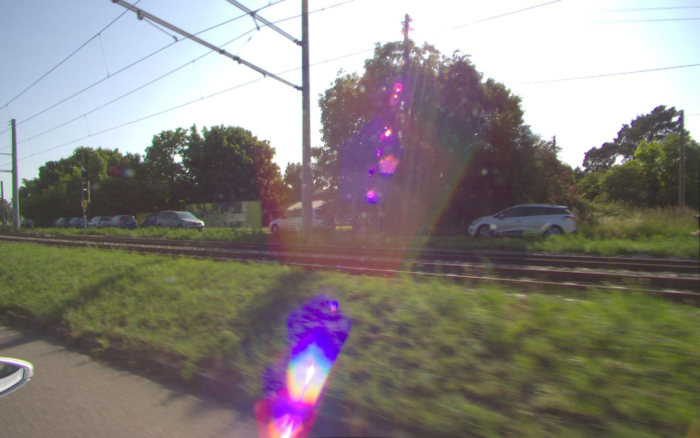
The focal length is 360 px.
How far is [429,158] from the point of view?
19.2m

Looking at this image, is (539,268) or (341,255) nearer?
(539,268)

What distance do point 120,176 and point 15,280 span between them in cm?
5228

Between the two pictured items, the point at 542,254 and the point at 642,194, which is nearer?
the point at 542,254

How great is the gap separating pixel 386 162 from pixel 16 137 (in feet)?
133

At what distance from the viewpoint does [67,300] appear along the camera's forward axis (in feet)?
17.6

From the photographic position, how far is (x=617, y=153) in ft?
233

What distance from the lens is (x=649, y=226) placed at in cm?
1494

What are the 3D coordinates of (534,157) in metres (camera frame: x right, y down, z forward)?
(10.93, -3.90, 21.27)

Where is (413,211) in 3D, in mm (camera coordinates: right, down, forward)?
(3483, -748, 19821)

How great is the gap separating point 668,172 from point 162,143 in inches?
2209

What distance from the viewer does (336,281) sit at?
4763mm

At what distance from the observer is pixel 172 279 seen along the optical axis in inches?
225

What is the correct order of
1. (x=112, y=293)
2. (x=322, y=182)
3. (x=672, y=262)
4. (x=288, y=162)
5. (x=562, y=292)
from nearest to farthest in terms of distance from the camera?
(x=562, y=292) → (x=112, y=293) → (x=672, y=262) → (x=322, y=182) → (x=288, y=162)

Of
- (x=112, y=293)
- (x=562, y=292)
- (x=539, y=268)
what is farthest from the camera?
(x=539, y=268)

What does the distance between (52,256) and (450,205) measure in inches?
637

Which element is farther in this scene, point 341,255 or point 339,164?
point 339,164

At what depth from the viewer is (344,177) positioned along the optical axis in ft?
87.0

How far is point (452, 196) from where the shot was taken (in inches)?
736

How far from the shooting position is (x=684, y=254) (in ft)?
27.0

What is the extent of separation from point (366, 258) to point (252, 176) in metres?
50.0

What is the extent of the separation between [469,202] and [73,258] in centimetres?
1723

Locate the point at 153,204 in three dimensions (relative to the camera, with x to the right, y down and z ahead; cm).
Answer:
(-2720, -279, 4949)
